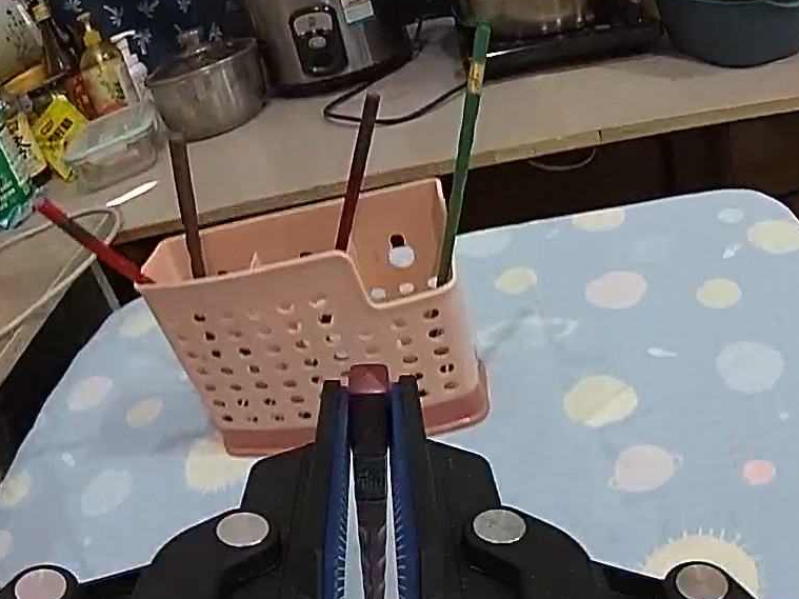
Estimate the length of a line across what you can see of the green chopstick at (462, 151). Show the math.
True size ~ 15.0 cm
Endpoints: (443, 284), (482, 23)
Size in pixels = sqrt((482 - 443)**2 + (284 - 23)**2) = 264 px
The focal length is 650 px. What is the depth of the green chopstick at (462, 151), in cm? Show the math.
Depth = focal length * true size / size in pixels = 650 * 15.0 / 264 = 36.9 cm
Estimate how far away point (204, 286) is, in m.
0.35
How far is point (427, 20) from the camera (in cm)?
118.6
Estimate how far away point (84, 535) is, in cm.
39.1
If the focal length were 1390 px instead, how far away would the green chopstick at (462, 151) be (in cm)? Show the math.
Depth = focal length * true size / size in pixels = 1390 * 15.0 / 264 = 79.0 cm
